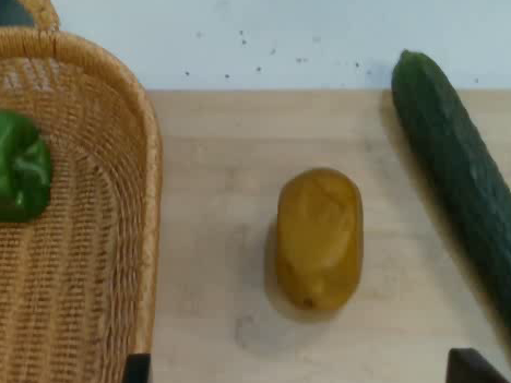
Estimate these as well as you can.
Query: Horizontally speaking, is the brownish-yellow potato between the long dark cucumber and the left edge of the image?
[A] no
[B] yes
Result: B
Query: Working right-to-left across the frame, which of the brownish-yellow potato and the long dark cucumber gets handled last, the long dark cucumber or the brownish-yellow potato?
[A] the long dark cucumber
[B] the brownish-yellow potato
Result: B
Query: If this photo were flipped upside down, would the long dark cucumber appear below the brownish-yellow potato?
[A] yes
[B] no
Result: A
